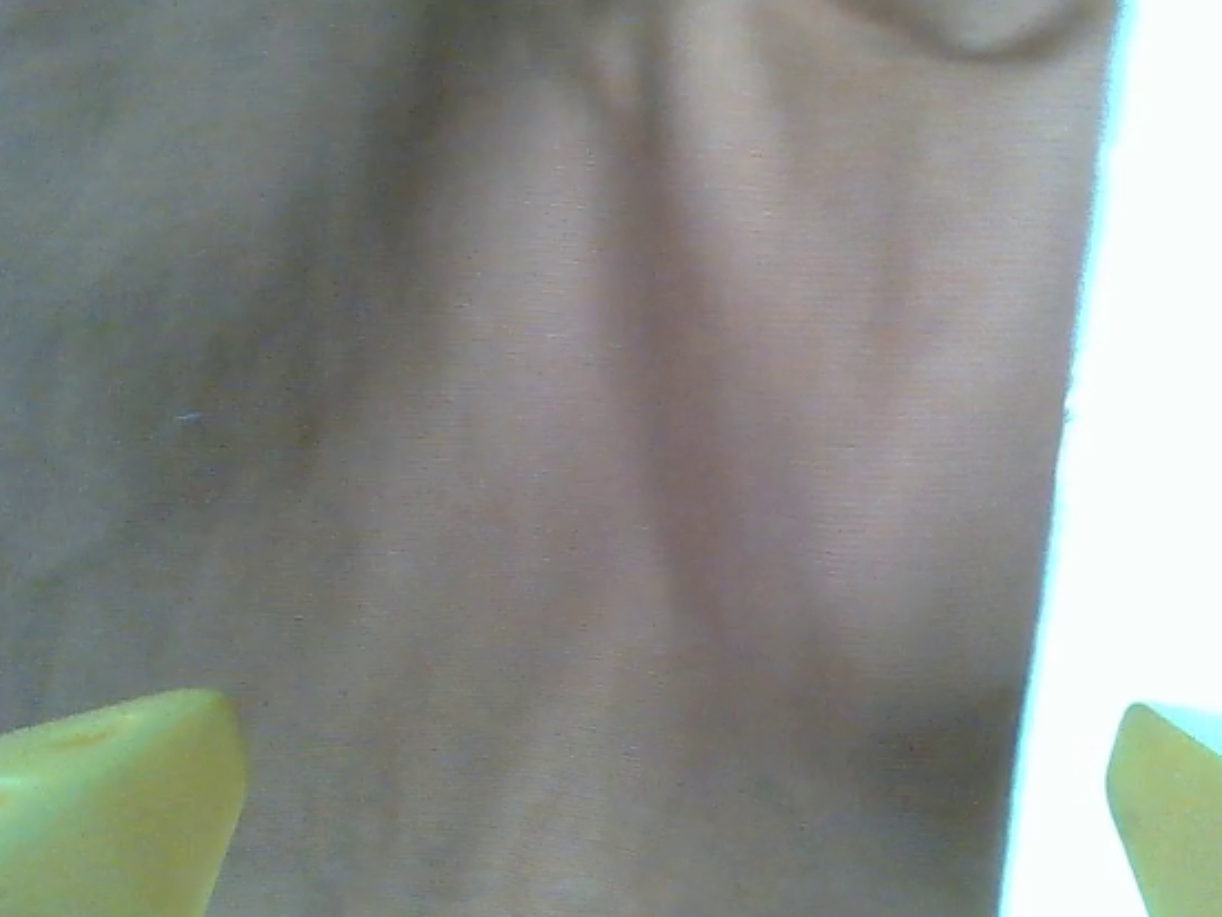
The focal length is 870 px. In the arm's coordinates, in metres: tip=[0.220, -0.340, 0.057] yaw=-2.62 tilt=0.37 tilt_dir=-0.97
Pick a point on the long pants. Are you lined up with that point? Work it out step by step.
Long pants: at (532, 393)
Going straight down, the gripper lands at: (684, 616)
Gap right in the image ≈ -0.023 m
Gap up in the image ≈ 0.035 m
Image right, in the arm's axes = (cos(yaw), sin(yaw)) = (cos(-2.62), sin(-2.62)) = (-0.867, -0.498)
Image up, in the arm's axes = (-sin(yaw), cos(yaw)) = (0.498, -0.867)
Move = gap right × image right + gap up × image up = -0.023 × (-0.867, -0.498) + 0.035 × (0.498, -0.867) = (0.037, -0.019) m
New position = tip + move = (0.220, -0.340) + (0.037, -0.019) = (0.257, -0.359) m
Distance to move = √(0.037² + (-0.019)²) = 0.042 m
Lined up (within 0.02 m)? 0.042 ≥ 0.02, so no
